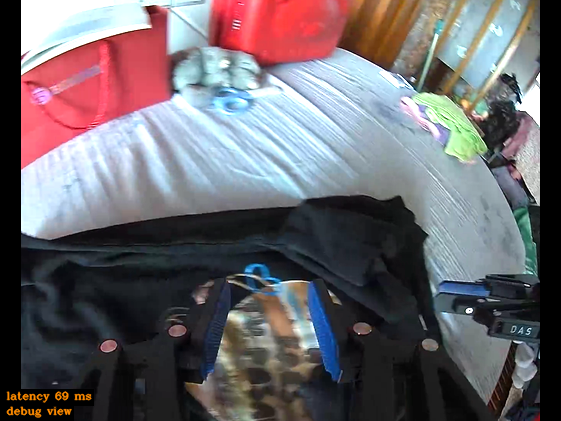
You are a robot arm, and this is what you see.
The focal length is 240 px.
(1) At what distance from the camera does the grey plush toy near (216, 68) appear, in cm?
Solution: 31
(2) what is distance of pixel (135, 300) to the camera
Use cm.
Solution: 15
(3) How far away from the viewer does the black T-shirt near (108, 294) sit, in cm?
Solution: 15
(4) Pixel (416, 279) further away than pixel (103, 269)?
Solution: yes
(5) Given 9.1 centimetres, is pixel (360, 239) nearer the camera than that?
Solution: no
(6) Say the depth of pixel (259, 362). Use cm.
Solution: 14
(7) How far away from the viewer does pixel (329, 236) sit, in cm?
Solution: 18
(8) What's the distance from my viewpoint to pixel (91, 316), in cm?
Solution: 13
